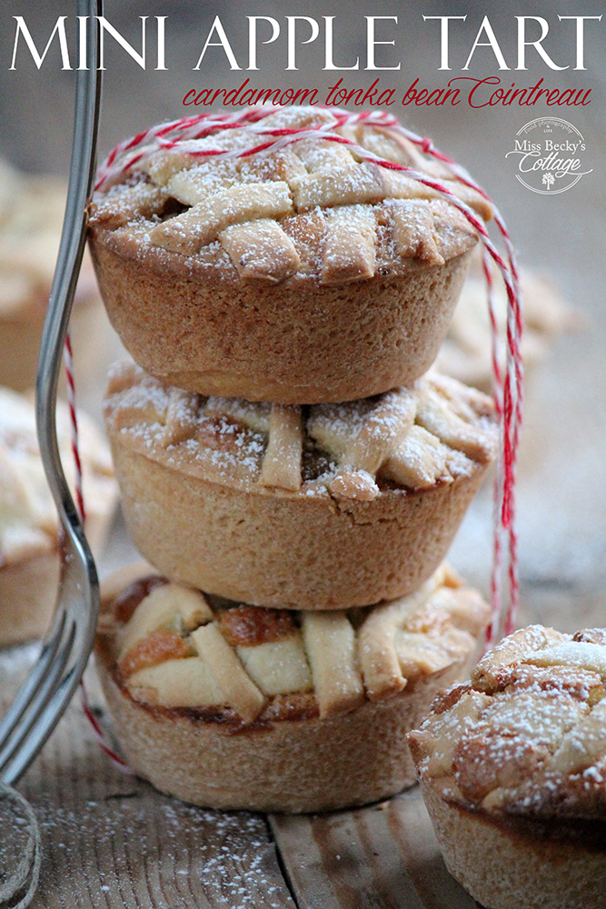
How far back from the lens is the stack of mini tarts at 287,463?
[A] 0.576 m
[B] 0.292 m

B

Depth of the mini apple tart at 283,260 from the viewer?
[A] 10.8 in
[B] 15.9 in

A

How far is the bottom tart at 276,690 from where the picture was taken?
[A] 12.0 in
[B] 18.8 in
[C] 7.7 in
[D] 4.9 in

A

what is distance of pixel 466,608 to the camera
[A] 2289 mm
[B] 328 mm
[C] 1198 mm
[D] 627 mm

B

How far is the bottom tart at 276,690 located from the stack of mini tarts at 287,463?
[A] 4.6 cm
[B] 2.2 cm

A

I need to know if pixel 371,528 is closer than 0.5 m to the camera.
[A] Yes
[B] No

A

